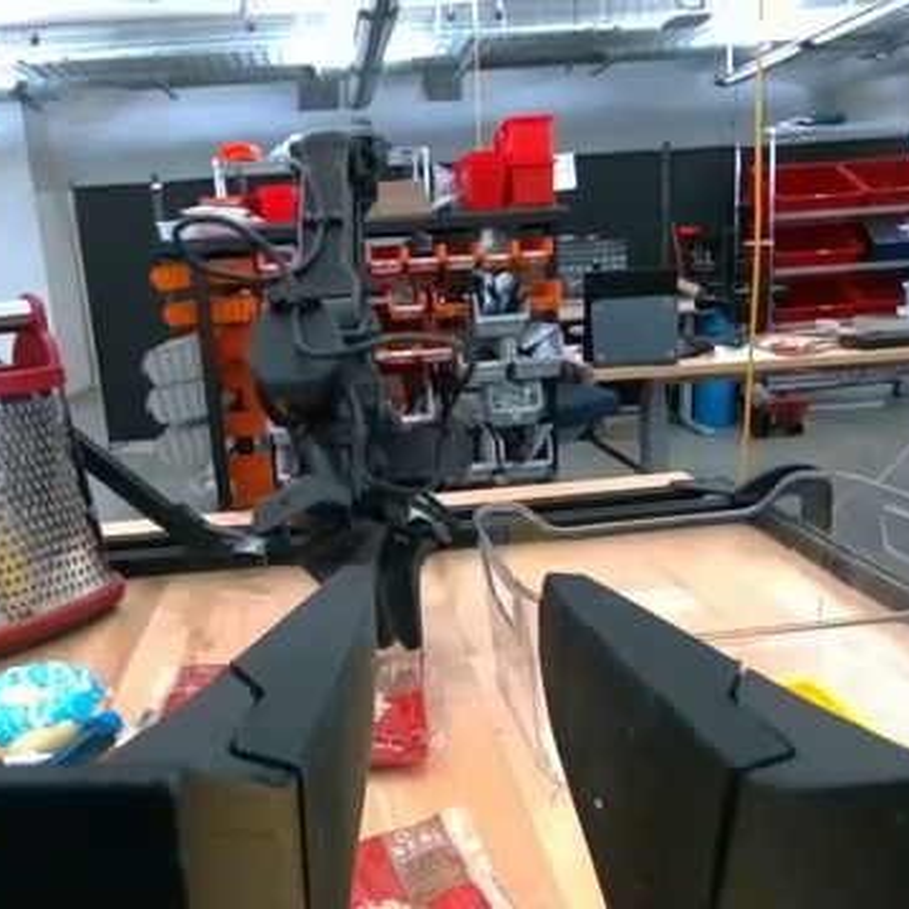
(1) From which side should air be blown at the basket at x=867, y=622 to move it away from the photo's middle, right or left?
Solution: left
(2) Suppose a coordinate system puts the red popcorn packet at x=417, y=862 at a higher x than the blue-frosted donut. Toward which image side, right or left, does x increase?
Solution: right
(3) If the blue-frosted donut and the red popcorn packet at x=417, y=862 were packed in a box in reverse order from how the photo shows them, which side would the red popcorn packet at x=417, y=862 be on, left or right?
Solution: left
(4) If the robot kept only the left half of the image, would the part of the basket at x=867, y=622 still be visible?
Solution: no
